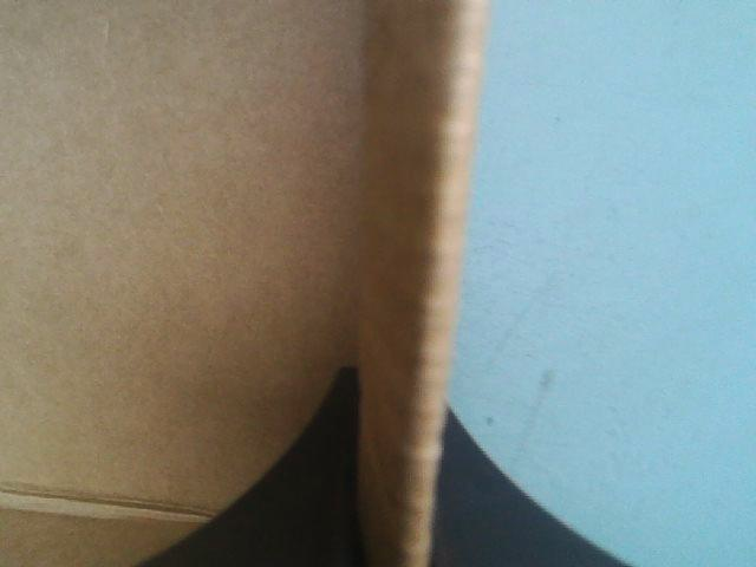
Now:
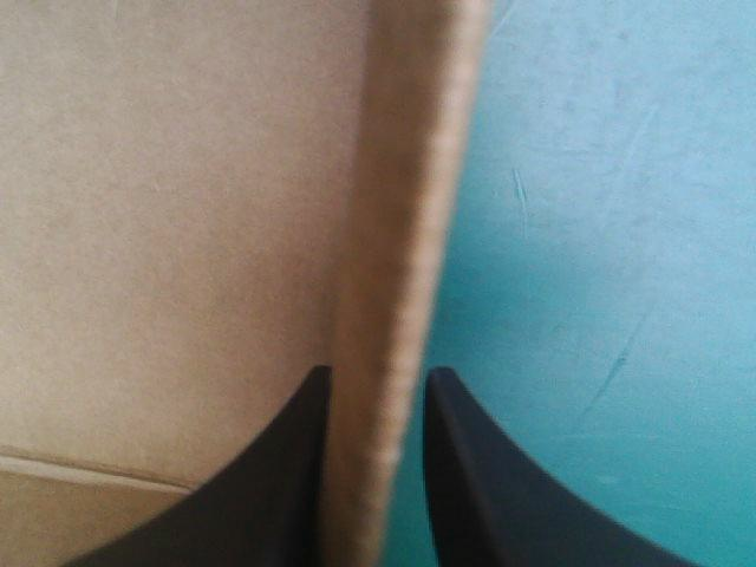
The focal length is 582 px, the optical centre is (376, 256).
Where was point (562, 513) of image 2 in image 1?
on the gripper
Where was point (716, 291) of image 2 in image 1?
[469, 394]
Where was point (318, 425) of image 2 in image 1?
on the gripper
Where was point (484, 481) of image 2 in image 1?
on the gripper
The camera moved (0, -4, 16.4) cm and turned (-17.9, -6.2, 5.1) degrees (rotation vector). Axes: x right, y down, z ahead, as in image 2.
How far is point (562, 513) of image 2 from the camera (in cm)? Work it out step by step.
Match in image 1: it moves with the camera, so can't triangulate
Depth by eye ~ 7.1 cm
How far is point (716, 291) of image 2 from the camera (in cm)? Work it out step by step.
Match in image 1: (469, 394)
Lens distortion: small
Corrected for the turn = (469, 394) rotated by (17.9, 6.2, -5.1) degrees = (536, 199)
Parallax in x = 536 - 716 = -180 px
Pixels from centre = 536 - 376 = 160 px
Depth = (focal length * move right - pixels from centre * move ahead) / parallax = (582 * 0 - 160 * 16.4) / (-180) = (0 - 2624) / (-180) = -2624 / (-180) = 14.6 cm
